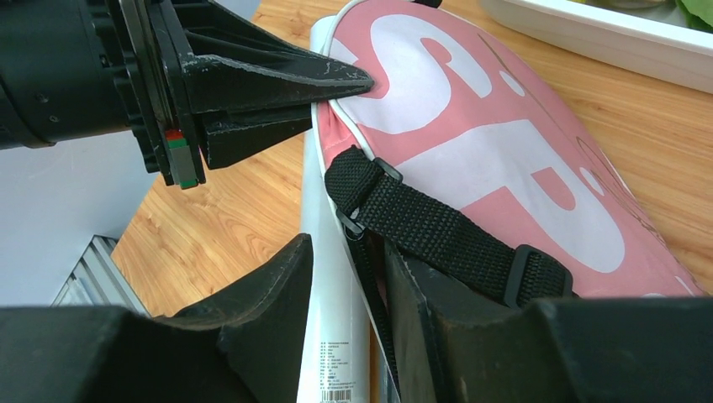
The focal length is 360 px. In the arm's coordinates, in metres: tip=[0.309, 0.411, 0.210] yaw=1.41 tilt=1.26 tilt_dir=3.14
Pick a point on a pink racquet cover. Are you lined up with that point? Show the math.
Pink racquet cover: at (470, 126)
Going straight down, the gripper lands at: (449, 286)
Gap right in the image ≈ 0.055 m
Gap up in the image ≈ 0.049 m
Image right, in the arm's axes = (cos(yaw), sin(yaw)) = (cos(1.41), sin(1.41)) = (0.160, 0.987)
Image up, in the arm's axes = (-sin(yaw), cos(yaw)) = (-0.987, 0.160)
Move = gap right × image right + gap up × image up = 0.055 × (0.160, 0.987) + 0.049 × (-0.987, 0.160) = (-0.040, 0.062) m
Goal = tip + move = (0.309, 0.411) + (-0.040, 0.062) = (0.269, 0.473) m
Distance to move = √((-0.040)² + 0.062²) = 0.074 m
Lined up (within 0.02 m)? 0.074 ≥ 0.02, so no
